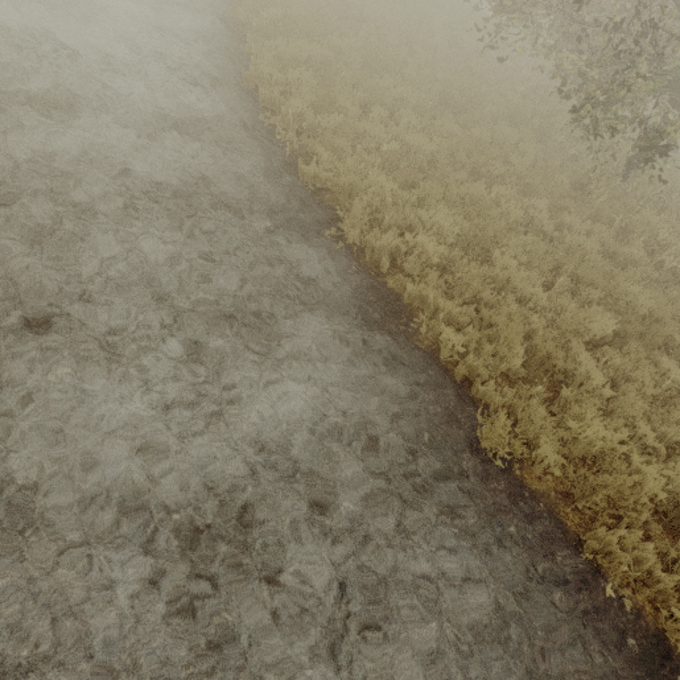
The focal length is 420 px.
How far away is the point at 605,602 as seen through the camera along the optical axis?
3680mm

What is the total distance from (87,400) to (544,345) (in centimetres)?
495

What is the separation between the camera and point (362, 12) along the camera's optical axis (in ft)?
47.2

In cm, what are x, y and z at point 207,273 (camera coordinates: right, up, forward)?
(-159, 79, 530)

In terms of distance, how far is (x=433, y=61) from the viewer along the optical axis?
44.4ft

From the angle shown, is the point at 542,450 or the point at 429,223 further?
the point at 429,223

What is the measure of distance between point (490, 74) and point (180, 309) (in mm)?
15522

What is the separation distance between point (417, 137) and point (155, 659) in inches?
338

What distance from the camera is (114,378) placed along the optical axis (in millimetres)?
4074

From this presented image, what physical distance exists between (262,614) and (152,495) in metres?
1.26

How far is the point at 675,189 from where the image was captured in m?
11.1

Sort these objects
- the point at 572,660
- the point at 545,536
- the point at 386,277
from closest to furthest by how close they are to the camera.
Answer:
the point at 572,660 < the point at 545,536 < the point at 386,277

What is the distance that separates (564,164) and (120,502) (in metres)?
12.3

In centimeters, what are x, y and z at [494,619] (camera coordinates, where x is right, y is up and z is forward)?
(131, -236, 341)

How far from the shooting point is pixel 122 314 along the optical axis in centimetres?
457

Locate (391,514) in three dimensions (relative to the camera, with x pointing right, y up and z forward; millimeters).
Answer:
(485, -1610, 3820)

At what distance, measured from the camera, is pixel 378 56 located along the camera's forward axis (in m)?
11.7

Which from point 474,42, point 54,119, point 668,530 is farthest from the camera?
point 474,42

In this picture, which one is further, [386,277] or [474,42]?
[474,42]

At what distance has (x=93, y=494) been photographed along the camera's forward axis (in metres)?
3.37

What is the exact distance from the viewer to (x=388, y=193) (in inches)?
268

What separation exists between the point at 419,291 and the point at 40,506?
4.51m

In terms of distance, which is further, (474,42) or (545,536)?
(474,42)
